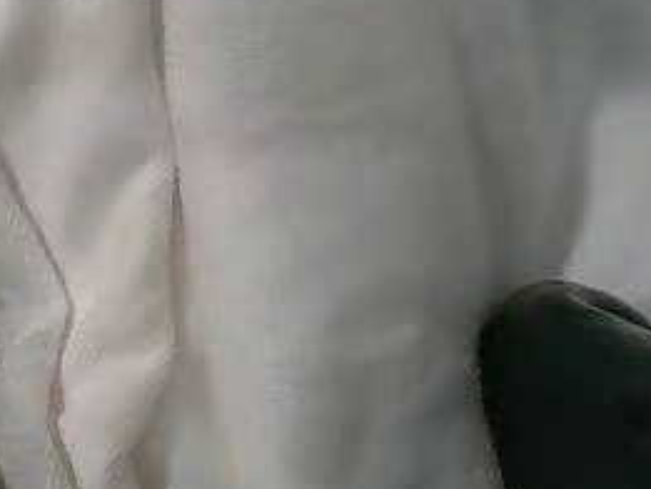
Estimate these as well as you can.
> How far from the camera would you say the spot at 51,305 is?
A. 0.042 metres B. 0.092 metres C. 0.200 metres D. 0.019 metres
B
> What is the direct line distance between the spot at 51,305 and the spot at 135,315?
0.013 metres
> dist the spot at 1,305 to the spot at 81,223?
0.011 metres
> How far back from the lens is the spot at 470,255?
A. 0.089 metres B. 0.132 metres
A
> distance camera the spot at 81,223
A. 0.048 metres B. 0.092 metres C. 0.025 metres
B
